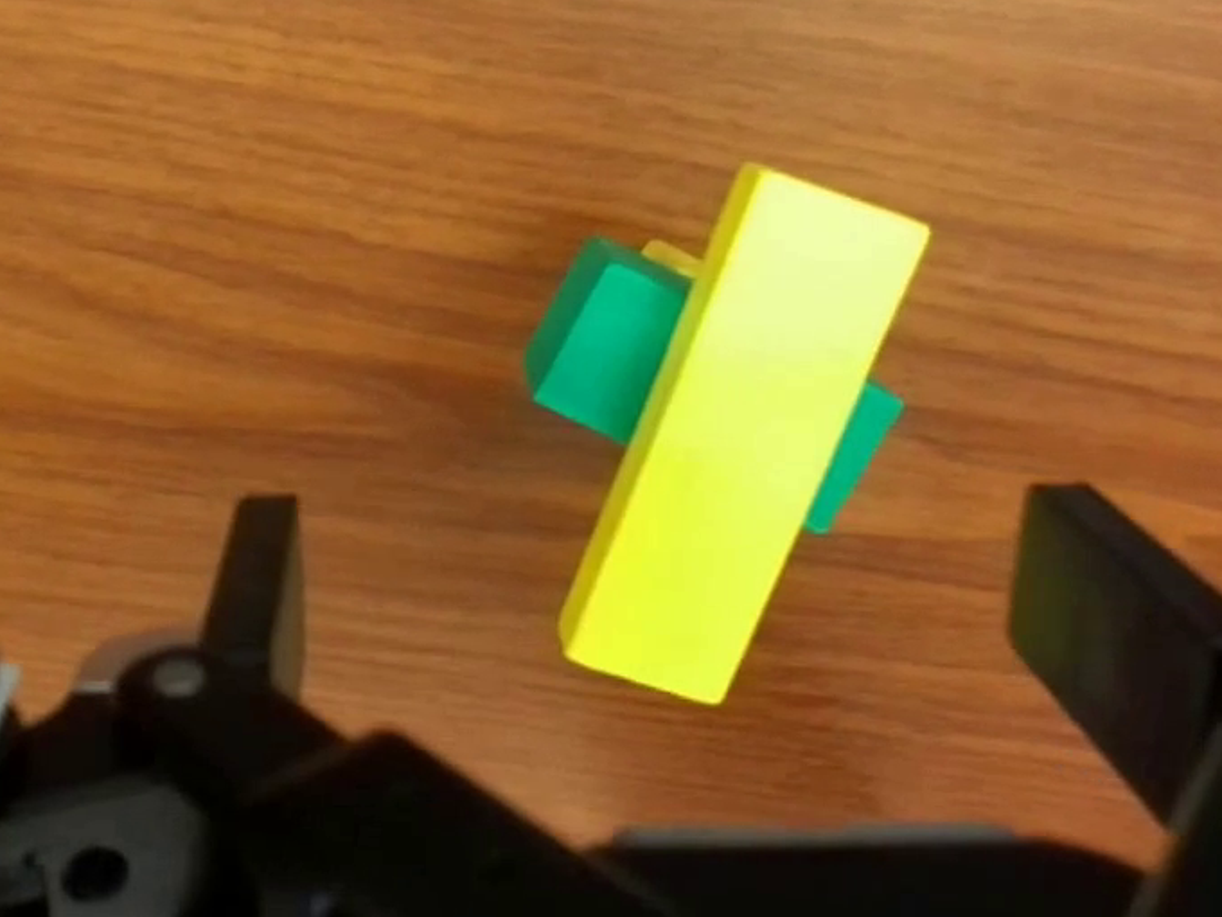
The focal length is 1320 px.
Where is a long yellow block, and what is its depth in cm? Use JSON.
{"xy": [811, 258], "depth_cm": 20.7}
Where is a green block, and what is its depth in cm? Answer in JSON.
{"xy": [604, 333], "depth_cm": 23.1}
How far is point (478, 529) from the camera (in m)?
0.304
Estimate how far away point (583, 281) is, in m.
0.241
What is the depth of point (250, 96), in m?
0.278
